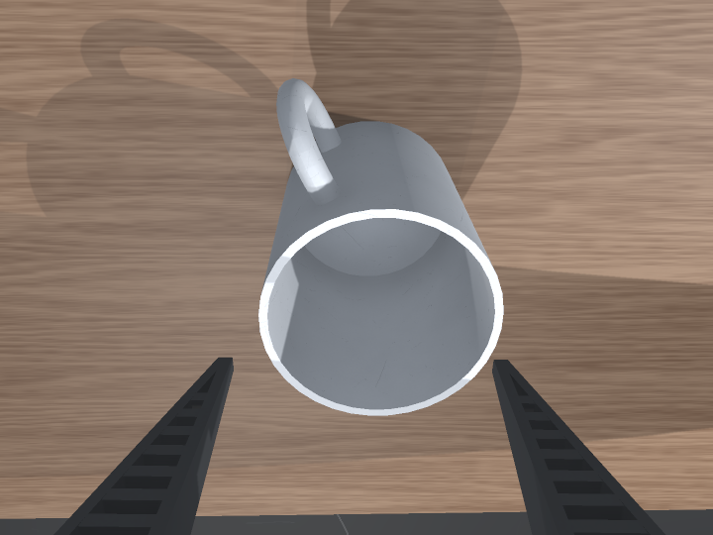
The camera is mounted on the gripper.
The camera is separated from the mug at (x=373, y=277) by 0.318 m.
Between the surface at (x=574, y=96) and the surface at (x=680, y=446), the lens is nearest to the surface at (x=574, y=96).
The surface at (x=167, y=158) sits 0.291 m from the camera.
